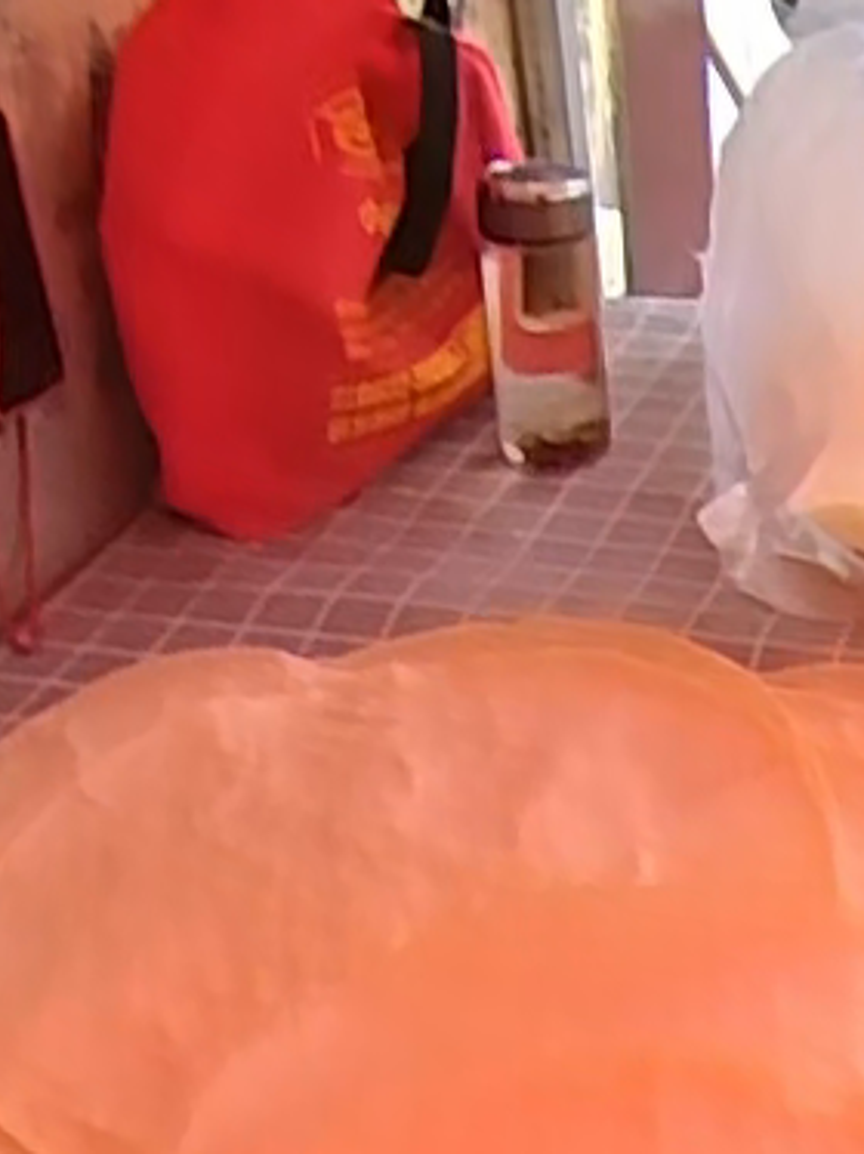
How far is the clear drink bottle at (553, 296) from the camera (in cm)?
115.5
